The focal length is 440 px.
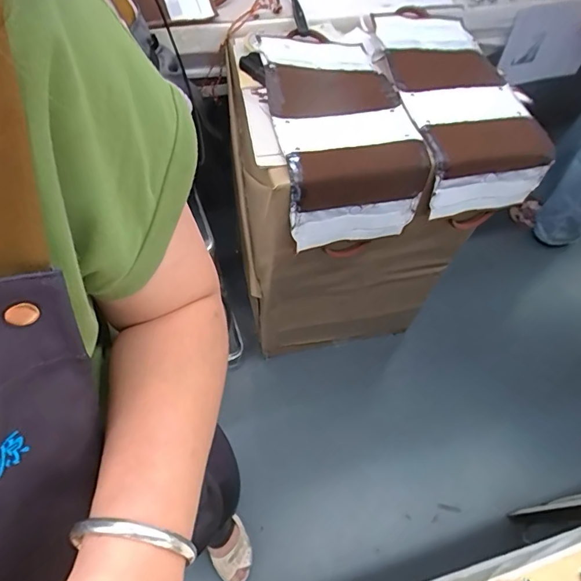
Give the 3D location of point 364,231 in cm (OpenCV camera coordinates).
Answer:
(14.1, -11.3, 84.4)

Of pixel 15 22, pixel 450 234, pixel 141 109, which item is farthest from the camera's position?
pixel 450 234

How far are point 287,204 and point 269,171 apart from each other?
0.060 metres

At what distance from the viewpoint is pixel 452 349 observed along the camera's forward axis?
1.621 meters

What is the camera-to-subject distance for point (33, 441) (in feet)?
0.663

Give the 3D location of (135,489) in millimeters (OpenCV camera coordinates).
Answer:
(-73, 94, 210)

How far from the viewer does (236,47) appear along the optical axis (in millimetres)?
870

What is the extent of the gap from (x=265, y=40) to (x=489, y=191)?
1.675 feet

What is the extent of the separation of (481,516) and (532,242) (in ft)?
3.121

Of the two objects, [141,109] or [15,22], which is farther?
[141,109]

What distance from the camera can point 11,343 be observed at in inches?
6.98

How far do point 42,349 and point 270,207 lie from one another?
0.597m

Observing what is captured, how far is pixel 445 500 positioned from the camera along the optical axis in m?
1.186

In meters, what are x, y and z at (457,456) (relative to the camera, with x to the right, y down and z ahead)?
(0.493, 0.490, 1.304)

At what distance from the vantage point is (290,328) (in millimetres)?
1177

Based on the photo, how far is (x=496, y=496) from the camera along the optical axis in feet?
3.894

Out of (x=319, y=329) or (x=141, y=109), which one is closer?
(x=141, y=109)

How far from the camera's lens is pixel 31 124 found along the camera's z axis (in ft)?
0.548

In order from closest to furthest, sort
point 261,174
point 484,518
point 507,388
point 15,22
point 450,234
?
point 15,22 → point 261,174 → point 450,234 → point 484,518 → point 507,388

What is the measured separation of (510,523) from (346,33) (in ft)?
4.018

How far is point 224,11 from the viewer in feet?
3.065

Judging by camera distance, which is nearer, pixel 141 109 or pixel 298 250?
pixel 141 109

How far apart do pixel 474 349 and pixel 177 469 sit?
156.5 cm
